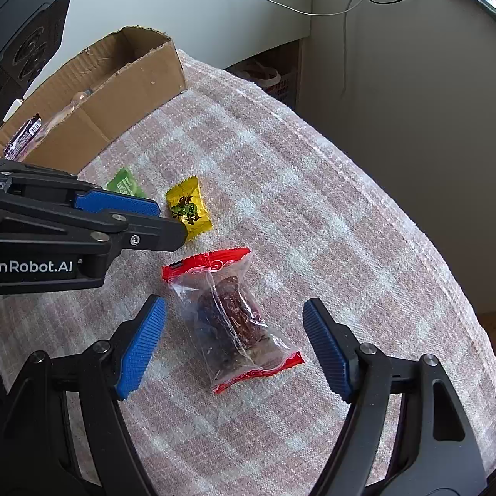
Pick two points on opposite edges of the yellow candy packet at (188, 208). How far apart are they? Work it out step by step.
True size ≈ 2.3 cm
Opposite edges: (172, 215), (203, 203)
Size in the image = √((203 − 172)² + (215 − 203)²) = 33 px
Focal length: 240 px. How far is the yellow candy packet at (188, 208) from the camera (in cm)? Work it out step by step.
Distance from the camera = focal length × true size ÷ size in the image = 240 × 2.3 ÷ 33 = 16.7 cm
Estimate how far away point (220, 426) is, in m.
0.119
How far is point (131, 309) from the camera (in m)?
0.150
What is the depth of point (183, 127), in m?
0.192
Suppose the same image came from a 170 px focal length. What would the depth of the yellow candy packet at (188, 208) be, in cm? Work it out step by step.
Distance from the camera = focal length × true size ÷ size in the image = 170 × 2.3 ÷ 33 = 11.8 cm
